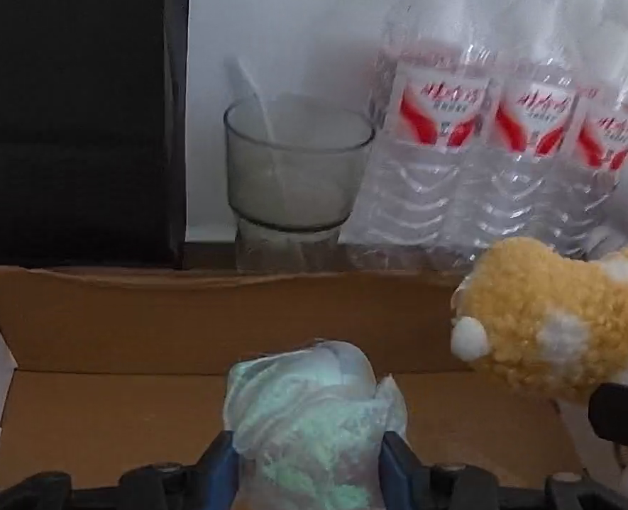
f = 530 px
Question: From the camera, how far is the open cardboard box at pixel (116,329)?
Answer: Roughly 24.6 centimeters

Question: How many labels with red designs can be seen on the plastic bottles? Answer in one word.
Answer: Three

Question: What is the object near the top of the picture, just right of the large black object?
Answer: A clear drinking glass

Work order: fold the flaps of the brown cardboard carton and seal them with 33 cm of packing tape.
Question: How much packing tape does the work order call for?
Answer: 33 cm

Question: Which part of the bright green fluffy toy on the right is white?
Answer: The fluffy toy is yellowish tan rather than green, and it has white patches and a white rounded tip.

Question: I want to know how far the spot at pixel (484,176) is from the camera.
Answer: Roughly 32.5 centimeters

Question: What distance is the spot at pixel (406,140) from the camera at?
Answer: Roughly 30.1 centimeters

Question: does the point at pixel (577,337) sit closer to the lens than the spot at pixel (167,137) does
True or false?
Answer: True

